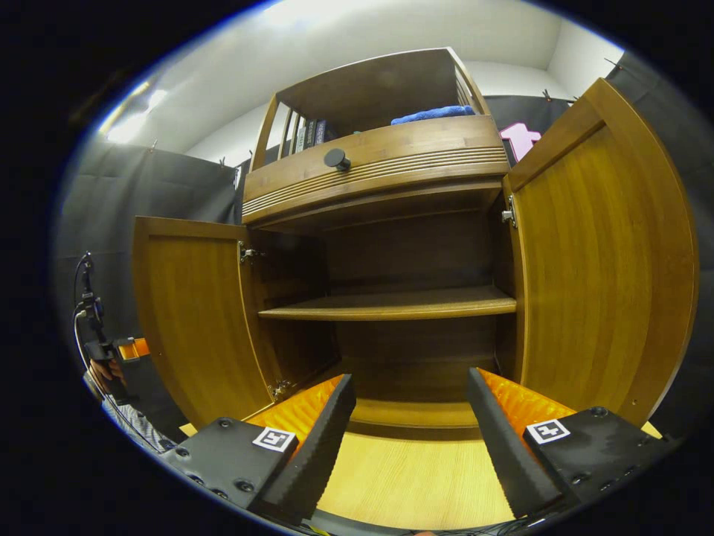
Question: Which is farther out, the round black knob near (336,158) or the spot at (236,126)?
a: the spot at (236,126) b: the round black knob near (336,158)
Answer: a

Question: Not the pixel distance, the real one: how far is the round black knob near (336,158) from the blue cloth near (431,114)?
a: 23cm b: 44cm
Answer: a

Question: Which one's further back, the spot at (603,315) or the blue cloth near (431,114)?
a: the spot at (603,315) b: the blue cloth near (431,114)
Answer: b

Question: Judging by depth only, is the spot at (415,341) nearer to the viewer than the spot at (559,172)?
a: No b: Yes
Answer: a

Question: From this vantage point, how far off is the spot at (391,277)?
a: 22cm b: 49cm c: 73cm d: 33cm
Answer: c

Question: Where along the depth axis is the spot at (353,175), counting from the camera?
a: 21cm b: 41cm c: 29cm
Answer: b

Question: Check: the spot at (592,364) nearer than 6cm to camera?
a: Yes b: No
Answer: b

